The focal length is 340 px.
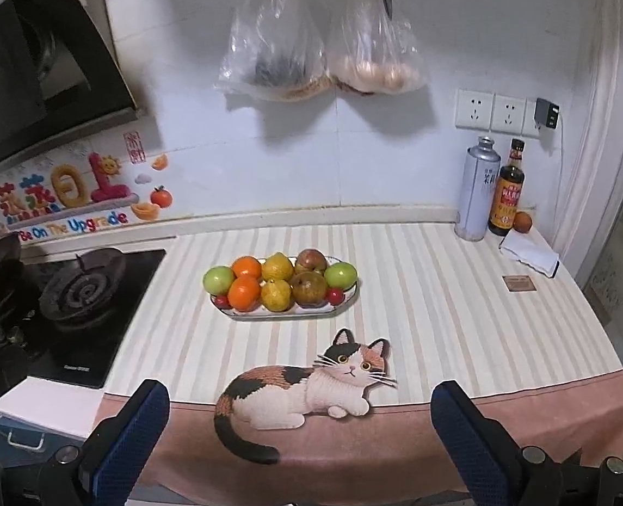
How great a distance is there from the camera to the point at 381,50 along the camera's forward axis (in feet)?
1.66

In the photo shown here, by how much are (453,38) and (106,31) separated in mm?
717

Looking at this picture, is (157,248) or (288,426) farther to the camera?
(157,248)

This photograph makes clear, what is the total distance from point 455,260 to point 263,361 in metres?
0.47

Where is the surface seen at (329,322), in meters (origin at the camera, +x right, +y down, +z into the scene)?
(0.033, 0.123, 0.594)

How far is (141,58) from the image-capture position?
1.885ft

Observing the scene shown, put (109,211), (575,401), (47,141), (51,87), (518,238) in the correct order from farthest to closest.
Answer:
(109,211), (518,238), (47,141), (51,87), (575,401)

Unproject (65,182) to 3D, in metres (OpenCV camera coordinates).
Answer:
(-0.685, -0.220, 0.751)

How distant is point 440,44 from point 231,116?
0.47 metres

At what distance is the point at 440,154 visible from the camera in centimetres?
72.9

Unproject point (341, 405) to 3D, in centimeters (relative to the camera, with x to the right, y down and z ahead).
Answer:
(4.7, 22.4, 46.2)

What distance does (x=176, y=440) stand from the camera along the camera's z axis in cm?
42.0

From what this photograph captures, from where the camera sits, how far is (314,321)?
59.9 centimetres

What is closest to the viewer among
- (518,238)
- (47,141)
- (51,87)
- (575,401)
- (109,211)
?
(575,401)

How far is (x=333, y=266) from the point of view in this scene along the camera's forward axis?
62.0cm

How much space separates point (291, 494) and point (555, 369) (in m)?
0.52

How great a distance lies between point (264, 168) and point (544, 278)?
27.55 inches

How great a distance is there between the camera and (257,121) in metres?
0.69

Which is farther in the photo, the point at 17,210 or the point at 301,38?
the point at 17,210

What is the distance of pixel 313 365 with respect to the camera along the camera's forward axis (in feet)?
1.72

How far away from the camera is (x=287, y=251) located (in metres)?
0.77

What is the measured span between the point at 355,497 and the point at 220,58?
0.88 meters

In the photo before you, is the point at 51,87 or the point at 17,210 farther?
the point at 17,210
